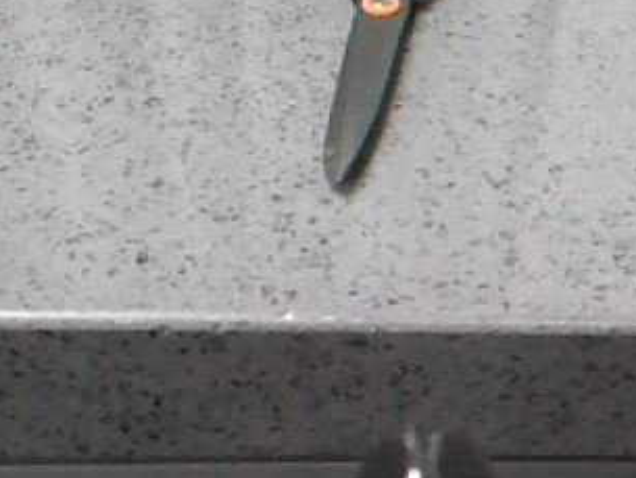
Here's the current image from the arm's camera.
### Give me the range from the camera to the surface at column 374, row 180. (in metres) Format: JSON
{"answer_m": 0.233}

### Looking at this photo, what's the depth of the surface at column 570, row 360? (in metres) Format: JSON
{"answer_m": 0.200}

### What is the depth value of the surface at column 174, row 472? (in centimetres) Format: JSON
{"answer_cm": 21.8}

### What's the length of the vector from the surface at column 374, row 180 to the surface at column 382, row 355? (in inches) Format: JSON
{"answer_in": 1.9}

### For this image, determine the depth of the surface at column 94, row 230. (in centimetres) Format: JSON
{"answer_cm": 21.8}

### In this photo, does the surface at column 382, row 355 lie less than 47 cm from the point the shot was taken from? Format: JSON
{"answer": true}

